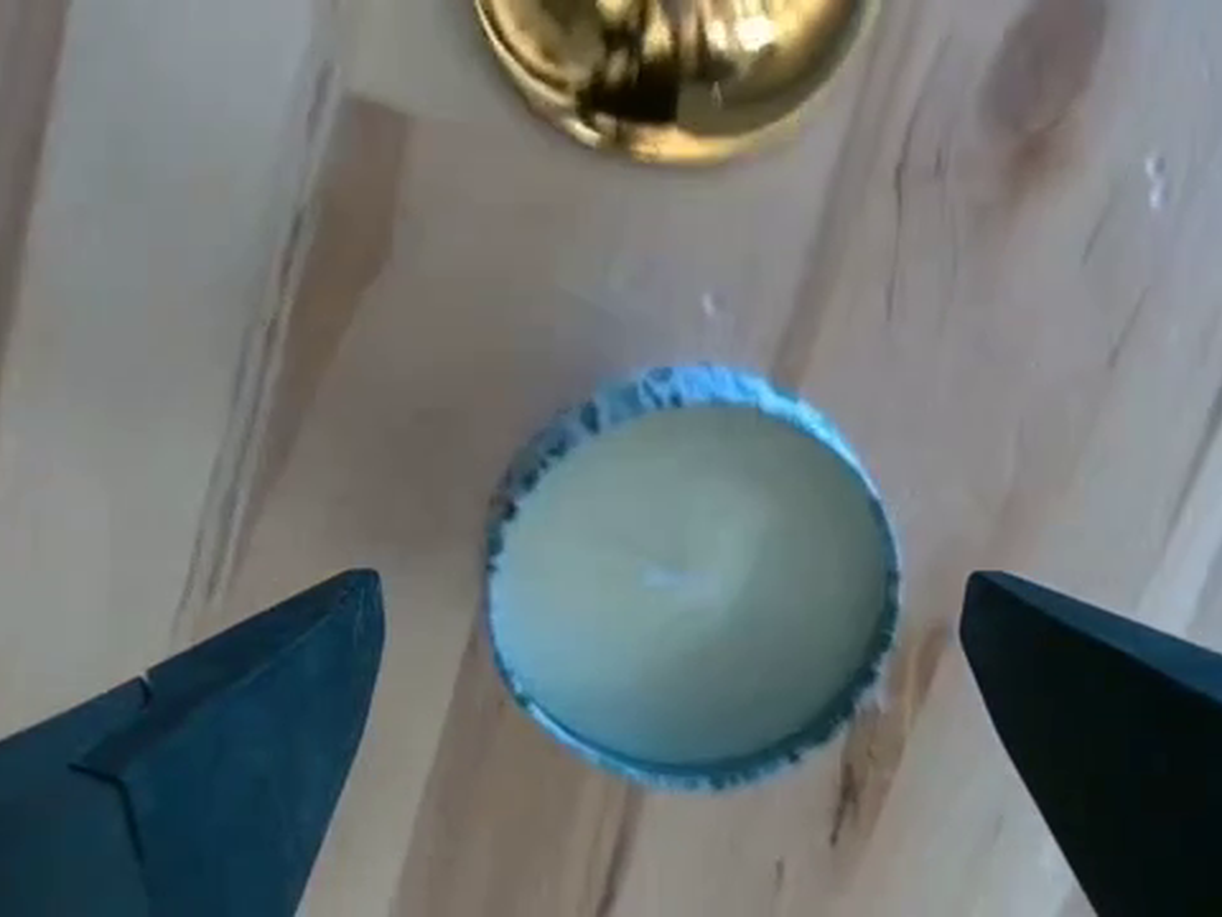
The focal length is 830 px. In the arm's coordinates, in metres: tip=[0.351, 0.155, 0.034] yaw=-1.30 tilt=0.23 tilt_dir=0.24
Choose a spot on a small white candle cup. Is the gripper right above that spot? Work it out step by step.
Small white candle cup: at (693, 574)
Where the gripper would land: (682, 572)
Error right in the picture ≈ 0.002 m
Error up in the picture ≈ -0.001 m
Picture right, in the arm's axes = (cos(yaw), sin(yaw)) = (cos(-1.30), sin(-1.30)) = (0.267, -0.964)
Picture up, in the arm's axes = (-sin(yaw), cos(yaw)) = (0.964, 0.267)
Move = error right * picture right + error up * picture up = 0.002 * (0.267, -0.964) + (-0.001) * (0.964, 0.267) = (0.000, -0.002) m
Goal = tip + move = (0.351, 0.155) + (0.000, -0.002) = (0.351, 0.153) m
Length of the move = sqrt(0.000^2 + (-0.002)^2) = 0.002 m
Lined up (within 0.02 m)? 0.002 < 0.02, so yes
